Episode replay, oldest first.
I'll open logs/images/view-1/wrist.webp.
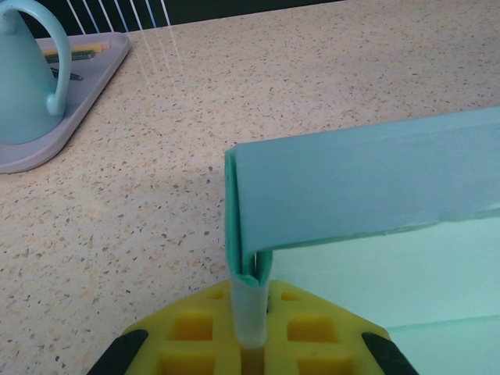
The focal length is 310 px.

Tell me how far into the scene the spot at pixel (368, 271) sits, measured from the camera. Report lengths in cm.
The spot at pixel (368, 271) sits 9.9 cm from the camera.
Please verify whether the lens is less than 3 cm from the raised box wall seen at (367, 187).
no
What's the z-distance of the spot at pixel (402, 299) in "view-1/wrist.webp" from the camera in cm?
The spot at pixel (402, 299) in "view-1/wrist.webp" appears at a camera distance of 11.5 cm.
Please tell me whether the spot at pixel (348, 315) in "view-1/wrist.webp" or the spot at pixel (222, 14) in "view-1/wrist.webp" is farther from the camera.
Of the spot at pixel (348, 315) in "view-1/wrist.webp" and the spot at pixel (222, 14) in "view-1/wrist.webp", the one farther from the camera is the spot at pixel (222, 14) in "view-1/wrist.webp".
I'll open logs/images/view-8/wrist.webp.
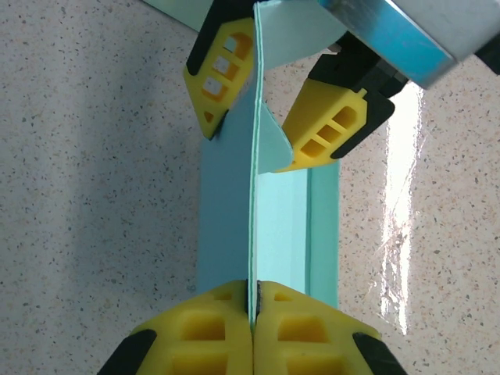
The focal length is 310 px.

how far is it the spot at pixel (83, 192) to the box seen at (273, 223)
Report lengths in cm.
The spot at pixel (83, 192) and the box seen at (273, 223) sit about 17.6 cm from each other.
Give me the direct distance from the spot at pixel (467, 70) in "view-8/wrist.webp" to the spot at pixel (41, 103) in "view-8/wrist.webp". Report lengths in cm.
The actual distance between the spot at pixel (467, 70) in "view-8/wrist.webp" and the spot at pixel (41, 103) in "view-8/wrist.webp" is close to 39.0 cm.
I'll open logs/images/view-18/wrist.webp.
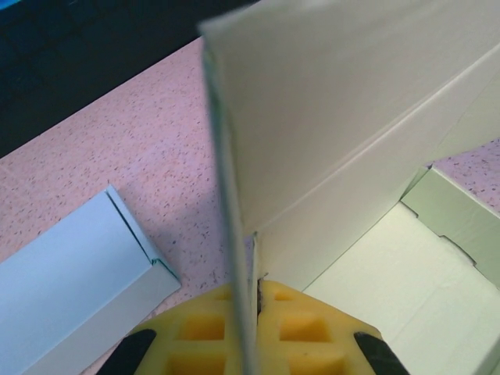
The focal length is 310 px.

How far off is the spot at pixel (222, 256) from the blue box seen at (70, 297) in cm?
The vector from the blue box seen at (70, 297) to the spot at pixel (222, 256) has a length of 11.4 cm.
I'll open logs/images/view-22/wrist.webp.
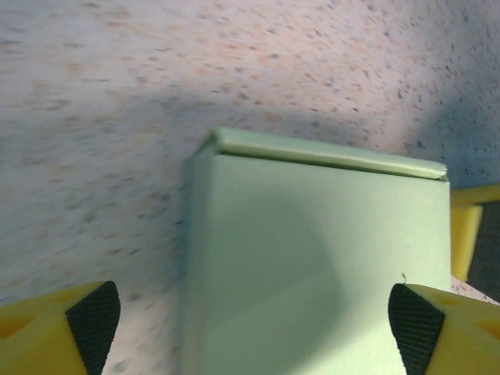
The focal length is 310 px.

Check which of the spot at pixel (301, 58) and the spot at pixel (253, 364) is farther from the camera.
Seen from the camera, of the spot at pixel (301, 58) and the spot at pixel (253, 364) the further one is the spot at pixel (301, 58).
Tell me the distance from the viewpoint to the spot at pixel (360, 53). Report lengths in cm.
In camera coordinates, the spot at pixel (360, 53) has a depth of 16.8 cm.
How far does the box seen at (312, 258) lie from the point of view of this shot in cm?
From the viewpoint of this photo, the box seen at (312, 258) is 10.3 cm away.
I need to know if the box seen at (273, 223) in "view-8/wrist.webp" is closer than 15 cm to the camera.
no
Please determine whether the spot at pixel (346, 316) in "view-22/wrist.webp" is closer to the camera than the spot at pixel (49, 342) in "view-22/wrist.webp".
no
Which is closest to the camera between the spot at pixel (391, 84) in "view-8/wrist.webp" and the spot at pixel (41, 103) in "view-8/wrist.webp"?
Checking the spot at pixel (391, 84) in "view-8/wrist.webp" against the spot at pixel (41, 103) in "view-8/wrist.webp", the one with less depth is the spot at pixel (391, 84) in "view-8/wrist.webp".
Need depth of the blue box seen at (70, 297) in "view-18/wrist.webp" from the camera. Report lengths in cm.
The depth of the blue box seen at (70, 297) in "view-18/wrist.webp" is 21.4 cm.
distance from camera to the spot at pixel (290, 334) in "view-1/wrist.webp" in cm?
The spot at pixel (290, 334) in "view-1/wrist.webp" appears at a camera distance of 6.7 cm.
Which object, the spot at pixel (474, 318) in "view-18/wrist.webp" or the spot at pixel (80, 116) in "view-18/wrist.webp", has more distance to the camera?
Seen from the camera, of the spot at pixel (474, 318) in "view-18/wrist.webp" and the spot at pixel (80, 116) in "view-18/wrist.webp" the further one is the spot at pixel (80, 116) in "view-18/wrist.webp".
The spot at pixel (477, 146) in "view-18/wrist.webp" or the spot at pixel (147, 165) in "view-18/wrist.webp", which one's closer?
In the comparison between the spot at pixel (147, 165) in "view-18/wrist.webp" and the spot at pixel (477, 146) in "view-18/wrist.webp", the closer to the camera is the spot at pixel (477, 146) in "view-18/wrist.webp".
